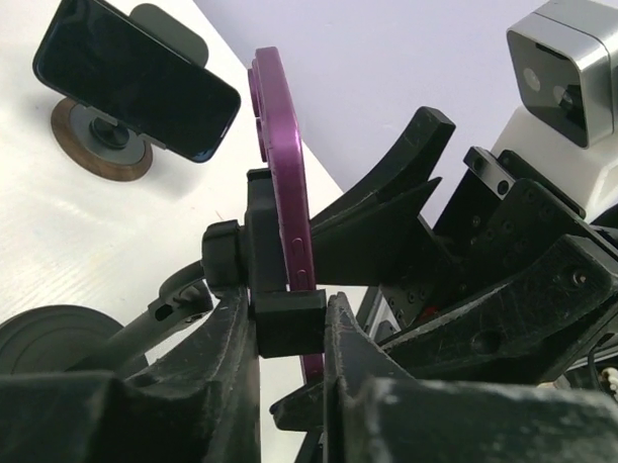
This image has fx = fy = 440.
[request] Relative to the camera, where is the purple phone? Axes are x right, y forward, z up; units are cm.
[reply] (-0.8, 11.5, 2.6)
